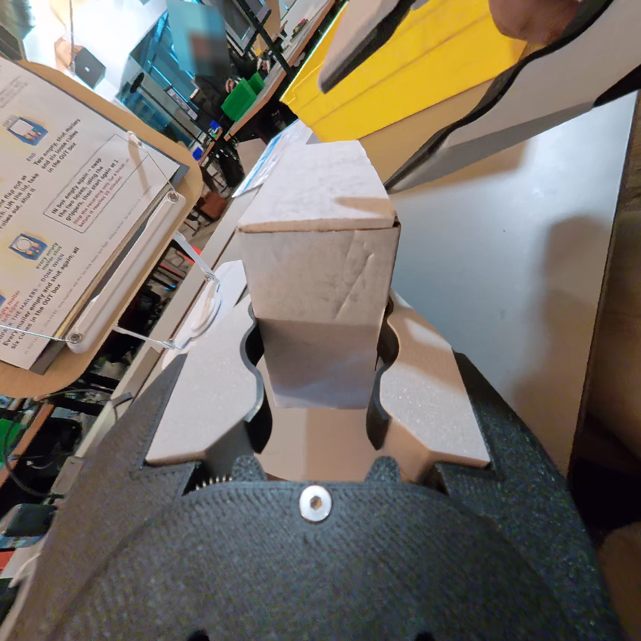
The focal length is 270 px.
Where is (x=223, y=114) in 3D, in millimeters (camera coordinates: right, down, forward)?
(-992, -2112, 2751)

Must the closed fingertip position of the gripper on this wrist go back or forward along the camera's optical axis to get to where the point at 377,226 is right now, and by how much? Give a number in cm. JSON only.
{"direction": "back", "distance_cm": 7.0}

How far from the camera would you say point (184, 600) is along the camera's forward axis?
0.040 meters

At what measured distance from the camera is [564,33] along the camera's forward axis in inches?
3.11

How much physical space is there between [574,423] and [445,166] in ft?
0.393

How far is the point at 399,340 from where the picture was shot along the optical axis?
97mm

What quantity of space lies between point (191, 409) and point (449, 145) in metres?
0.115

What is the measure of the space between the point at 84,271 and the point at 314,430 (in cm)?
29.8

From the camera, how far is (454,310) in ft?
0.573

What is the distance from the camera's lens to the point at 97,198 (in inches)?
11.98

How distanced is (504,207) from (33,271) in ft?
1.424

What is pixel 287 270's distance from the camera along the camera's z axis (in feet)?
0.306

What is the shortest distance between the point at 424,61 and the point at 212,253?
526 mm

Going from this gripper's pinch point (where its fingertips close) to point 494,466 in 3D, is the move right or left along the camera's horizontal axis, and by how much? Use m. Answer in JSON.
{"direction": "right", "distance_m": 0.039}

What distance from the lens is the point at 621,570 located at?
14.8 centimetres

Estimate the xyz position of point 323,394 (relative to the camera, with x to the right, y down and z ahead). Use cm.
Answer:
(0.1, 3.7, 13.7)

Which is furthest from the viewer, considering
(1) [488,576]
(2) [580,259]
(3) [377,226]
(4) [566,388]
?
(2) [580,259]

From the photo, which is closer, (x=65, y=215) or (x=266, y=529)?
(x=266, y=529)

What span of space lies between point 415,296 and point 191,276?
612 millimetres

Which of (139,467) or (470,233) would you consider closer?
(139,467)

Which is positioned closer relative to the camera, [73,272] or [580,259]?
[580,259]

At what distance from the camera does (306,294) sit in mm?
99

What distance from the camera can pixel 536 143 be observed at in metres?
0.195

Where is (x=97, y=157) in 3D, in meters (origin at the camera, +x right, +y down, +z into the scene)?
(-0.257, -0.188, 0.310)

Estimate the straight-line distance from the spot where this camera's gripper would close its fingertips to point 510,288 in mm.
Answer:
112

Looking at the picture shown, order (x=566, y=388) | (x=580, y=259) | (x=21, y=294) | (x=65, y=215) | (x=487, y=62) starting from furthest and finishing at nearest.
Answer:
(x=65, y=215)
(x=21, y=294)
(x=487, y=62)
(x=580, y=259)
(x=566, y=388)

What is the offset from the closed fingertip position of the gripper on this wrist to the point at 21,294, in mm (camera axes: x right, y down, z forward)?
(-302, -11, 118)
